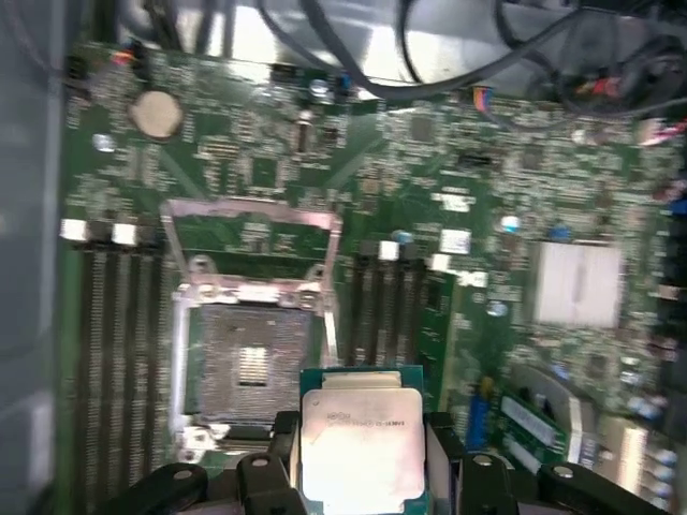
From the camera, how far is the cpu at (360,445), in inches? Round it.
6in or so.

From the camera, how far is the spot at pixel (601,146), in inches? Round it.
9in or so.

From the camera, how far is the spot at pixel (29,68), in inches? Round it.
6in or so.

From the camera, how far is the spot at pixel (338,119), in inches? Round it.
8in or so.

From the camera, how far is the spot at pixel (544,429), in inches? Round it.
6in or so.

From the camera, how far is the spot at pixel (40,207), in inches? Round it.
7in or so.

